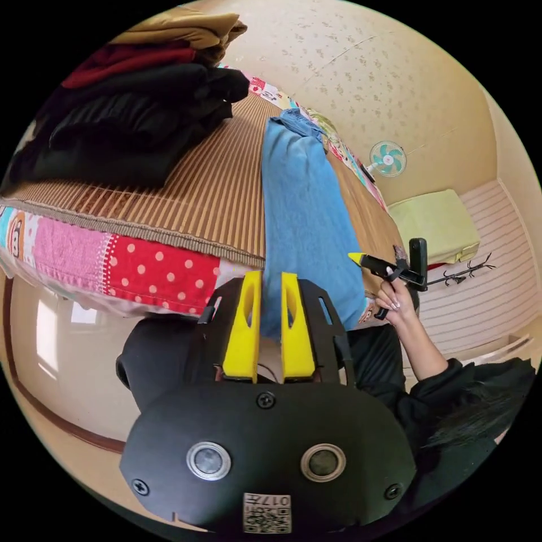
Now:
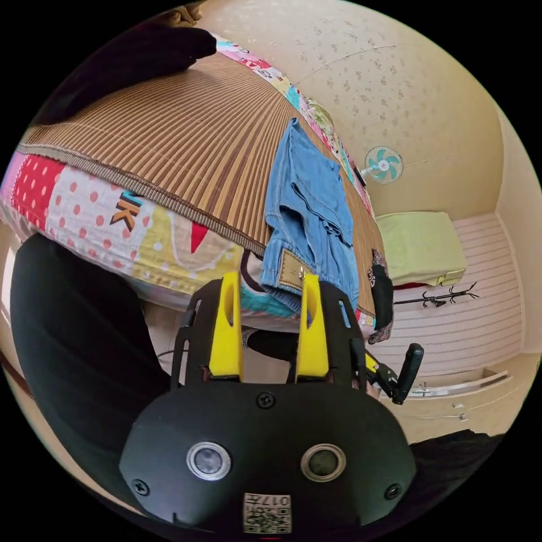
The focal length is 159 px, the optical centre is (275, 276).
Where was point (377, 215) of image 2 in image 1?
[388, 206]
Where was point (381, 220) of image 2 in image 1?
[392, 209]
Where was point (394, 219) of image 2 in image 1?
[405, 206]
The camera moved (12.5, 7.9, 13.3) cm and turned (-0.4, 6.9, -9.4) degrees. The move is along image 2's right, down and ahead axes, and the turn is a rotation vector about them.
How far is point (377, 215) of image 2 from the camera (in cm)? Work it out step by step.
In image 1: (388, 206)
Lens distortion: too large to triangulate
Depth: about 200.3 cm
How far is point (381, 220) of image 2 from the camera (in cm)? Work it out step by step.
In image 1: (392, 209)
Lens distortion: too large to triangulate
Depth: about 197.7 cm
